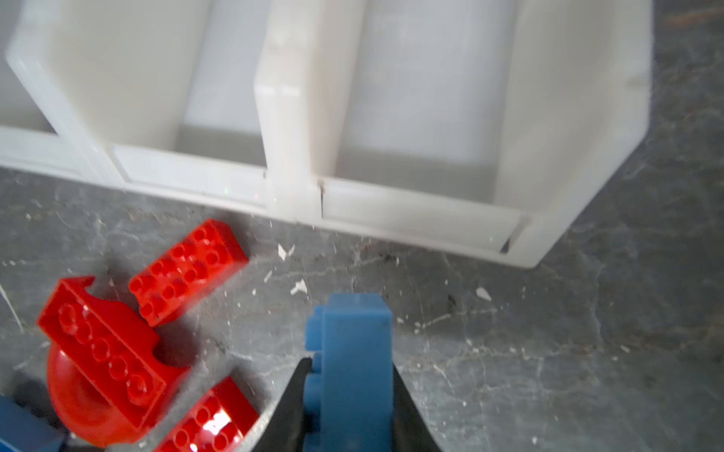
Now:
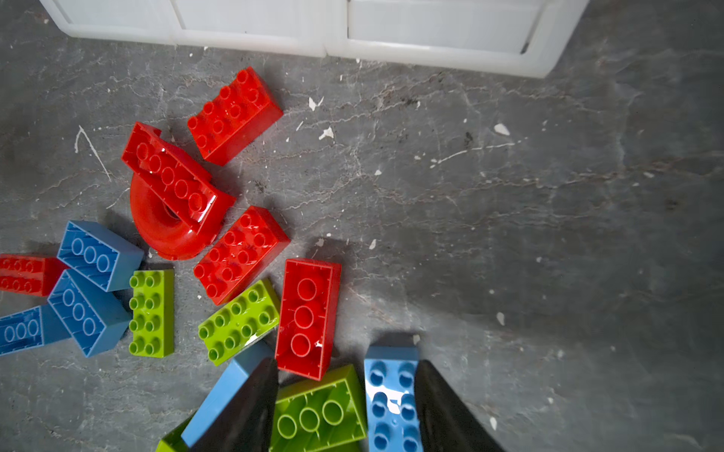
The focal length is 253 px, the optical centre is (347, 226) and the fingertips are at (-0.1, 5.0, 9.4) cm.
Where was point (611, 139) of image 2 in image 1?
[586, 310]
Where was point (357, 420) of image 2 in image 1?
out of view
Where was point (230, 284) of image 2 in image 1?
out of view
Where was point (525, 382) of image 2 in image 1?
out of view
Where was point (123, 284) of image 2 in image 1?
out of view
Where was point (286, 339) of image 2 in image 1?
out of view
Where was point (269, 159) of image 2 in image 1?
[232, 314]
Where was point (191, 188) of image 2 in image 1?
[131, 368]
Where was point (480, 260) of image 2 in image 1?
[475, 441]
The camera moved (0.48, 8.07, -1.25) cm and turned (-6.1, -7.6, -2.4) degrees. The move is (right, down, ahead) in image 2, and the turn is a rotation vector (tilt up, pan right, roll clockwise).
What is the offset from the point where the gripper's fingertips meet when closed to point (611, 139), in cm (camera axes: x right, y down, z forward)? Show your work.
In image 1: (586, 310)
Lens distortion: small
Corrected for the turn = (586, 310) rotated by (6.1, 7.6, 2.4) degrees = (645, 303)
Disparity in y = 303 − 139 = 164 px
Pixels from centre = 303 − 226 = 77 px
Depth = (focal length × move down − pixels from centre × move ahead) ÷ disparity = (253 × 8.07 − 77 × (-1.25)) ÷ 164 = (2041.71 − (-96.25)) ÷ 164 = 2137.96 ÷ 164 = 13.0 cm
Right of the camera ≈ 13.7 cm
Down from the camera ≈ -4.2 cm
Offset = (right, down, depth) − fingertips = (13.7, -4.2, 13.0) − (-0.1, 5.0, 9.4) = (13.8, -9.2, 3.6) cm
Between the fingers? no
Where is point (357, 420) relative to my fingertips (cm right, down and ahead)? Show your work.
In image 1: out of view, so can't triangulate
Depth ≈ 14.9 cm
Right of the camera ≈ 0.7 cm
Down from the camera ≈ 10.7 cm
Offset = (right, down, depth) − fingertips = (0.7, 10.7, 14.9) − (-0.1, 5.0, 9.4) = (0.8, 5.7, 5.5) cm
Between the fingers? no
